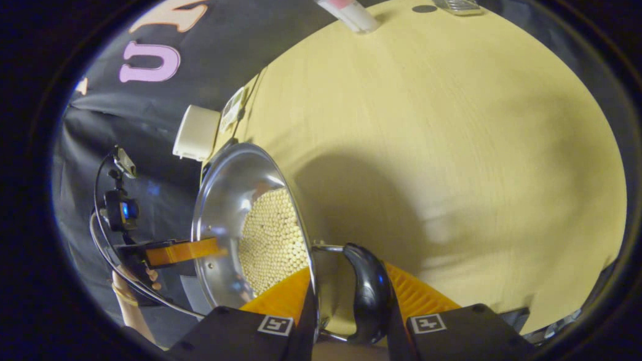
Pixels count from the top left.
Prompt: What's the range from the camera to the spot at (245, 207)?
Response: 287 mm

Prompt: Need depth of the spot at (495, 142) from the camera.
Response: 139 mm

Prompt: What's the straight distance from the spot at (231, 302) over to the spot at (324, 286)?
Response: 247 mm

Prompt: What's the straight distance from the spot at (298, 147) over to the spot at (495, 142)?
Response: 295 mm

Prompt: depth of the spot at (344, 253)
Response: 108 mm

